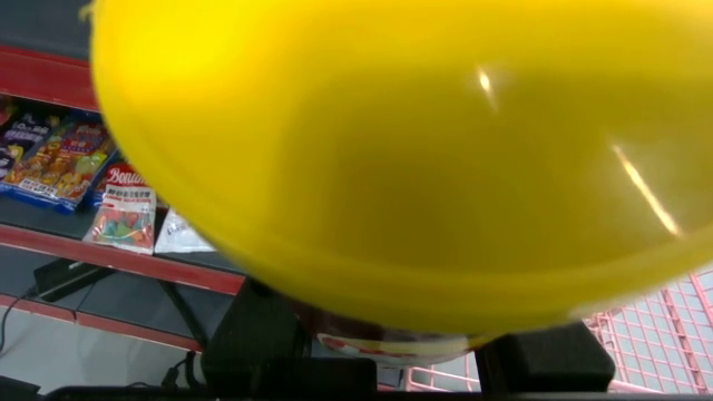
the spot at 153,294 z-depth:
1.00 m
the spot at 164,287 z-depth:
1.01 m
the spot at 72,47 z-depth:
0.30 m
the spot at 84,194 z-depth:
0.67 m
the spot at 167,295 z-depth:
1.00 m
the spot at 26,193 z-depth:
0.66 m
